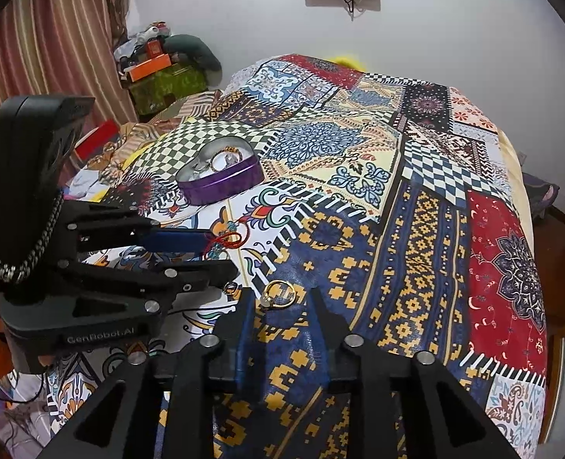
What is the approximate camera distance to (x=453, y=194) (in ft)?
0.700

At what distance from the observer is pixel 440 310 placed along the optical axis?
0.128 meters

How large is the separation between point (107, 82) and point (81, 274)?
1968 millimetres

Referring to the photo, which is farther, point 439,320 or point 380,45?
point 380,45

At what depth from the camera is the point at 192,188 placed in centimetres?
24.5

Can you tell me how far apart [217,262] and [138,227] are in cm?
6.2

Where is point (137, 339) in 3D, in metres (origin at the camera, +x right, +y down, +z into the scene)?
(-0.066, 0.049, 0.085)

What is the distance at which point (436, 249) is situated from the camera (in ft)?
0.574

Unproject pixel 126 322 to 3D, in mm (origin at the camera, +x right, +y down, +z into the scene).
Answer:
(-67, 40, 81)

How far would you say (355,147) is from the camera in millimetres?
253

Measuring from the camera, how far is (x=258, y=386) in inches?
3.57

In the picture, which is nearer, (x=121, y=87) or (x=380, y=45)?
(x=380, y=45)

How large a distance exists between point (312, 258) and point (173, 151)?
1.039 ft

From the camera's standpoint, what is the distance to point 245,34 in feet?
3.792

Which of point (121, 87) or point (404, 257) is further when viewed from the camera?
point (121, 87)

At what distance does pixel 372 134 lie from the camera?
274 mm

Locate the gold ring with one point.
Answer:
(279, 295)

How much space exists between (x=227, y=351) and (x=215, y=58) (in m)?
1.835
